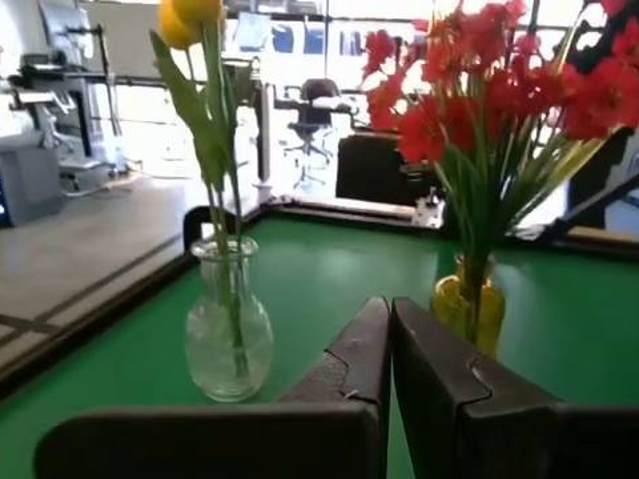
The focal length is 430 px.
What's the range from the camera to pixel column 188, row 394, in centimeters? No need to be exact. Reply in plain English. The camera sees pixel column 188, row 394 at a depth of 38 cm.
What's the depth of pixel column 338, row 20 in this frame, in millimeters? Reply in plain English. The camera sees pixel column 338, row 20 at a depth of 4048 mm.
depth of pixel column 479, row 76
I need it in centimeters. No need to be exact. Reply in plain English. Pixel column 479, row 76 has a depth from the camera of 25 cm.
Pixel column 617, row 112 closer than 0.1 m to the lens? No.
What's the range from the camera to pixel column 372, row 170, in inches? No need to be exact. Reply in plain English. Looking through the camera, pixel column 372, row 170 is about 74 in away.
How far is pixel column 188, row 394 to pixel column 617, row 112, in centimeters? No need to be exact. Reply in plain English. The vector from pixel column 188, row 394 to pixel column 617, row 112 has a length of 38 cm.
